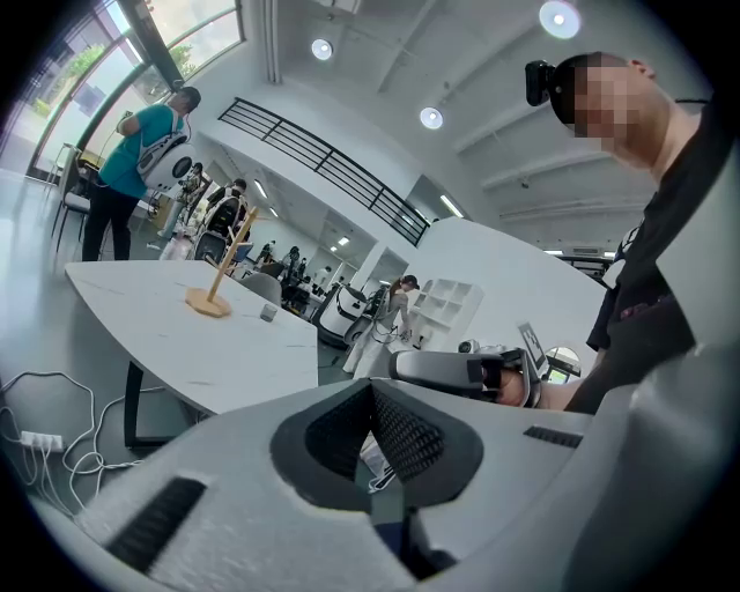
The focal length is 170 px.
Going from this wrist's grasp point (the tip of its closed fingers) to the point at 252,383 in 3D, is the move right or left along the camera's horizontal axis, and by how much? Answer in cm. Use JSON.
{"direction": "left", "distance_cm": 25.6}

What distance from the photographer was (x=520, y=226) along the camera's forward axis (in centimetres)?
384.4

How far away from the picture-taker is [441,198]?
423.7cm

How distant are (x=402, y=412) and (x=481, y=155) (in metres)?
5.58

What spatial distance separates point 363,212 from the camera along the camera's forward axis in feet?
12.56

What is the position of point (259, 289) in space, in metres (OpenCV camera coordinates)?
(-0.866, -0.032, 1.239)

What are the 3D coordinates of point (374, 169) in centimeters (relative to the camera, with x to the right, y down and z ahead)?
(9.3, -295.1, 363.0)

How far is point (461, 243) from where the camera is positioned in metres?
2.98

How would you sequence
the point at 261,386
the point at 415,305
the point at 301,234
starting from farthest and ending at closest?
the point at 301,234
the point at 415,305
the point at 261,386

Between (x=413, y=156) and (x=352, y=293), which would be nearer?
(x=352, y=293)

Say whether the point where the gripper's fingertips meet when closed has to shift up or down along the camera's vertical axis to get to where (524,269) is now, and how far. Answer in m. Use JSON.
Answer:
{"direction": "up", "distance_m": 0.357}

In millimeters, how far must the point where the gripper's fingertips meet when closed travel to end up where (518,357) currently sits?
140

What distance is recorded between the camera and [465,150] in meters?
3.43

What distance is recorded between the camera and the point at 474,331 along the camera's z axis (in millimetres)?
2004

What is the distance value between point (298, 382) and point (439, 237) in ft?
12.92

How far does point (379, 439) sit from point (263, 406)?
0.07 m

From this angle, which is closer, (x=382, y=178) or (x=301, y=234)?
(x=382, y=178)

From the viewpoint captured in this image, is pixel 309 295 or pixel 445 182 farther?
pixel 445 182

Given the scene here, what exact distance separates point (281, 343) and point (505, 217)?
608.4cm

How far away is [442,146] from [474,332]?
15.166 feet

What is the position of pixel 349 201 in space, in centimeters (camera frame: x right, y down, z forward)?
(-46.3, -210.0, 369.8)

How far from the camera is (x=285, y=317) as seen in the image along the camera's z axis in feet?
2.54

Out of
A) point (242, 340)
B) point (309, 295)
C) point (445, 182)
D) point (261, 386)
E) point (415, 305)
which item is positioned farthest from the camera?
point (445, 182)

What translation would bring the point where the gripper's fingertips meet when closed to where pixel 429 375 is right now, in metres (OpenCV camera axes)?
(0.038, 0.009, 0.013)

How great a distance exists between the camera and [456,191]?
4037 millimetres

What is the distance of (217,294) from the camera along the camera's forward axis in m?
0.54

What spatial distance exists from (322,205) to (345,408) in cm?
432.0
